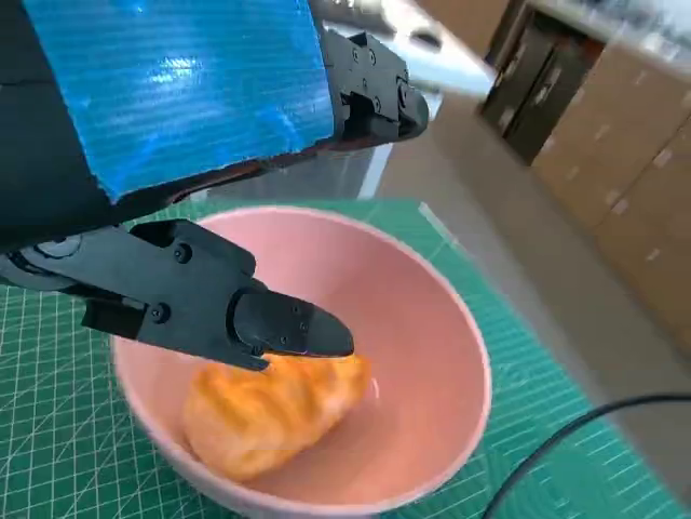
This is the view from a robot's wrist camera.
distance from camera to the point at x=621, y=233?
1.94 metres

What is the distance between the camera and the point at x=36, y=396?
0.25 metres

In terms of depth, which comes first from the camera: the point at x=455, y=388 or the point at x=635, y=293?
the point at x=455, y=388

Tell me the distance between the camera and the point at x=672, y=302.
1.73 metres

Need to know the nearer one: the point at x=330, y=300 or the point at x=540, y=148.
the point at x=330, y=300

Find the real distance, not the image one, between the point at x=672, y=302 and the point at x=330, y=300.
1.96 metres

